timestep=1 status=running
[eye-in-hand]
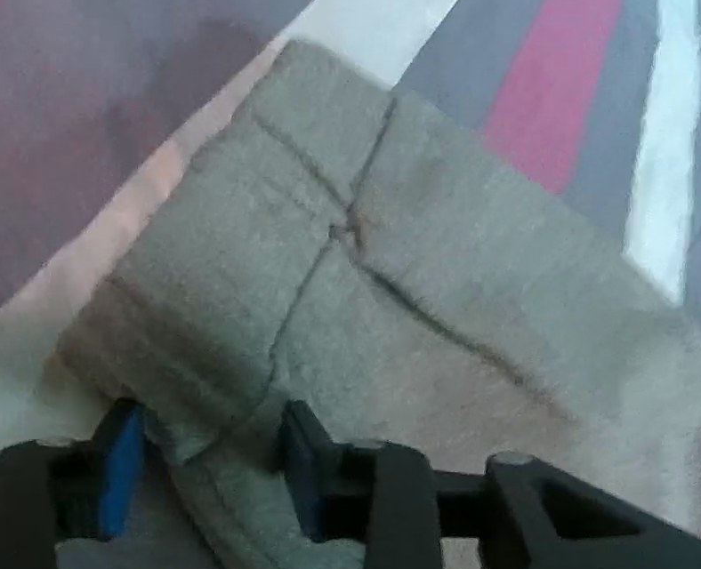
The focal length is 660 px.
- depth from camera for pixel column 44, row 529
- 2.8in
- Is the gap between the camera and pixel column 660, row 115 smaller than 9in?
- No
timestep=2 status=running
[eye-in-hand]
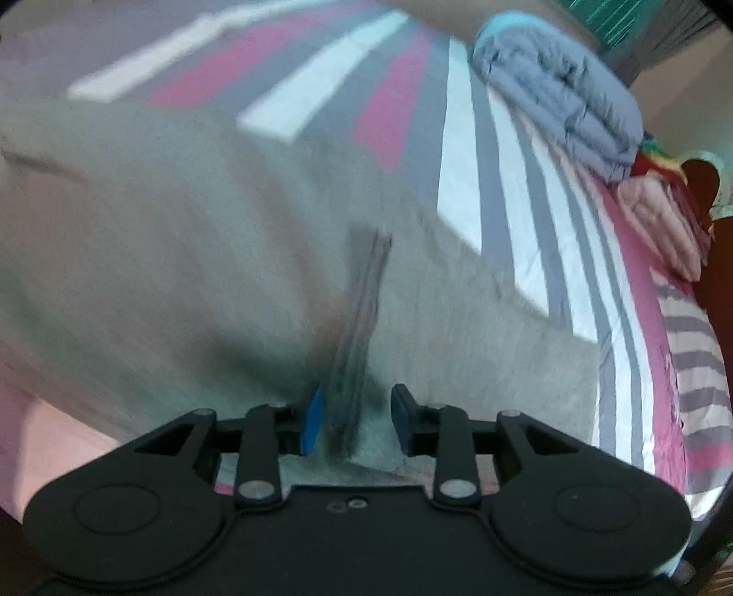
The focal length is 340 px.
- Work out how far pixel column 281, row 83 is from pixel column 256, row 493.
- 14.2in
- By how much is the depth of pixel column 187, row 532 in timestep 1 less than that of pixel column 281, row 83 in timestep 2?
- 5.3in
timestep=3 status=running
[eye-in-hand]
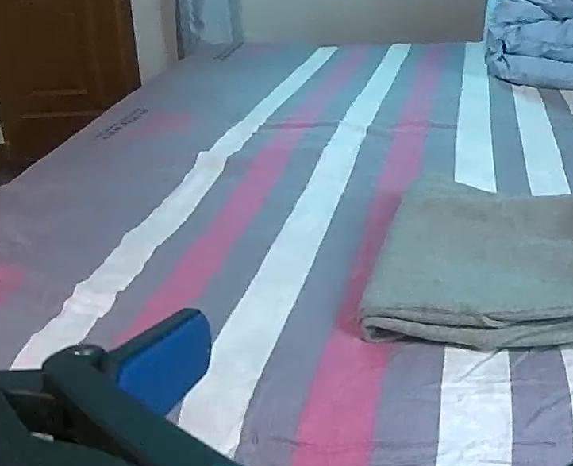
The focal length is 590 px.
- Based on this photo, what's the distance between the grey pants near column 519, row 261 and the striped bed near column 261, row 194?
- 14.7in
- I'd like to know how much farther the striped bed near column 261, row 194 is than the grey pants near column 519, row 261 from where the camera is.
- 10.5in
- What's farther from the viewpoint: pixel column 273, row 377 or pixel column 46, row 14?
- Pixel column 46, row 14
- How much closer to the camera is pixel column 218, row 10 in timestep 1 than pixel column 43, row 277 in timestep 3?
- 16.7in
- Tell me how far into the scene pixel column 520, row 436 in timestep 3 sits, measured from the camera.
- 14.9in
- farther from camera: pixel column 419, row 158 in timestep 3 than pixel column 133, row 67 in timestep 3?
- No
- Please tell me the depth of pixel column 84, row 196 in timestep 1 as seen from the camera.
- 6.9in
